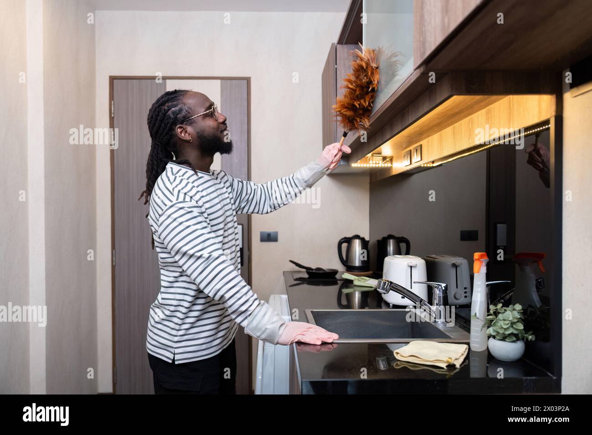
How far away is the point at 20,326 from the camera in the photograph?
2061mm

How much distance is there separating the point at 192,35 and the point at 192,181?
5.91ft

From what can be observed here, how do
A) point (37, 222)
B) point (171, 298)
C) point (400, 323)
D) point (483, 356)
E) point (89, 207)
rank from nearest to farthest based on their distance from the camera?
point (483, 356)
point (171, 298)
point (400, 323)
point (37, 222)
point (89, 207)

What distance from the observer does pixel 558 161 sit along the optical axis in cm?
104

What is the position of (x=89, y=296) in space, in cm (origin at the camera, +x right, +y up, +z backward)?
(-122, -47, -278)

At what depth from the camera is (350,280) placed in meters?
2.62

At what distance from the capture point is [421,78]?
1.03m

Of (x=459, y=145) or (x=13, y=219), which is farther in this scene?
(x=13, y=219)

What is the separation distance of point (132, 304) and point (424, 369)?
2.24m

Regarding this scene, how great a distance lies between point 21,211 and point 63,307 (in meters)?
0.58

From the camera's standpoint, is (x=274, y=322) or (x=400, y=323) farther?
(x=400, y=323)

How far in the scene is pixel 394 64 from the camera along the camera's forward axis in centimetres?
129

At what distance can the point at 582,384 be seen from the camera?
0.98 meters

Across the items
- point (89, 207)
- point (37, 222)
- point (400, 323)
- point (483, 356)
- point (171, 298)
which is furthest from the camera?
point (89, 207)

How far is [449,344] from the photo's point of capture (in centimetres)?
123

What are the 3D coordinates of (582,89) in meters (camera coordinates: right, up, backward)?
(0.59, 0.26, -0.97)

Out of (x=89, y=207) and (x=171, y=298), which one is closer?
(x=171, y=298)

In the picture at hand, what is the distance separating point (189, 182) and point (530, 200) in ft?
3.09

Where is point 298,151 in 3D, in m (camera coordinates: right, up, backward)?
(0.02, 0.41, -2.95)

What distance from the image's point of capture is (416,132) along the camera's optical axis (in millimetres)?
1568

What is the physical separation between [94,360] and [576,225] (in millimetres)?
2735

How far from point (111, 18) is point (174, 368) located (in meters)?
2.32
